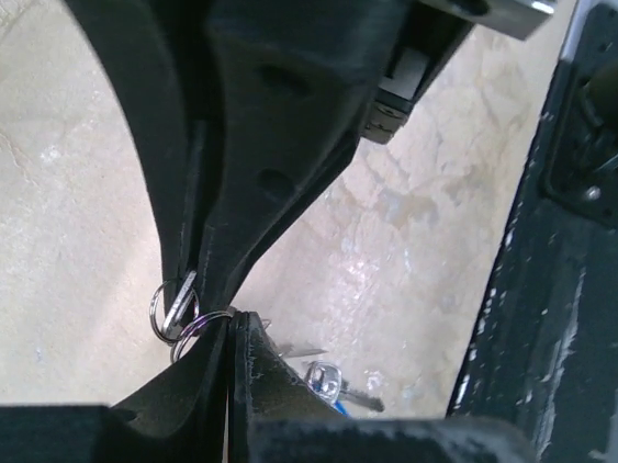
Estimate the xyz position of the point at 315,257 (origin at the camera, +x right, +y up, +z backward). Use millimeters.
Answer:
(3, -17, -306)

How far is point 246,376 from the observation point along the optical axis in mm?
92

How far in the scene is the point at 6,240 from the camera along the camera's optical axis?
249mm

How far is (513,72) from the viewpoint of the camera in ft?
1.305

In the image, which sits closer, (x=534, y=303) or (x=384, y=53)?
(x=384, y=53)

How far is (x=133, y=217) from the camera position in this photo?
274mm

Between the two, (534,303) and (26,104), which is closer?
(26,104)

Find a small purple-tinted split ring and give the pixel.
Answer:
(193, 327)

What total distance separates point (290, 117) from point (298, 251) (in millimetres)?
232

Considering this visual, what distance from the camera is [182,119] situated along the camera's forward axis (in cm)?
8.6

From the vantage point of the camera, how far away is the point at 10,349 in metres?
0.237

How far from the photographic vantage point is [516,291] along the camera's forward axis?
345 mm

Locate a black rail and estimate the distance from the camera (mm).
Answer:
(536,303), 347 mm

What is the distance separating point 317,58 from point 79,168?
256 millimetres

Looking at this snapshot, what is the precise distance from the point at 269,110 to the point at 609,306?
1.225 ft

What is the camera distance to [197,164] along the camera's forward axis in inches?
3.82

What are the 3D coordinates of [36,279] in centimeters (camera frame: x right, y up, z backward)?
(-15.3, -2.7, -24.9)

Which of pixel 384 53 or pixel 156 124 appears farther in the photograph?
pixel 156 124

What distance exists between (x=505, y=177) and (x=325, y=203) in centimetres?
14.8
